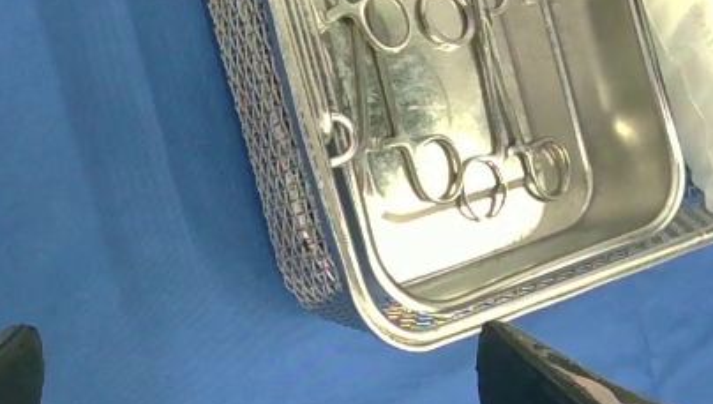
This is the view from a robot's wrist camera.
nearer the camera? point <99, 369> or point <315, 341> Point <99, 369>
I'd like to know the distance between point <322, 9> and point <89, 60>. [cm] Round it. 10cm
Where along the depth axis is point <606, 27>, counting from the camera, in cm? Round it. 36cm
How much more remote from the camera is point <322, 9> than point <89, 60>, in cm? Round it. 4cm
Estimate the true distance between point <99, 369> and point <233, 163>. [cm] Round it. 9cm
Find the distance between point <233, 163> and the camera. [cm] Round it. 29cm
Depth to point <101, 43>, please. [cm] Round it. 27cm
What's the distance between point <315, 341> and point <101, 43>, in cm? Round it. 14cm
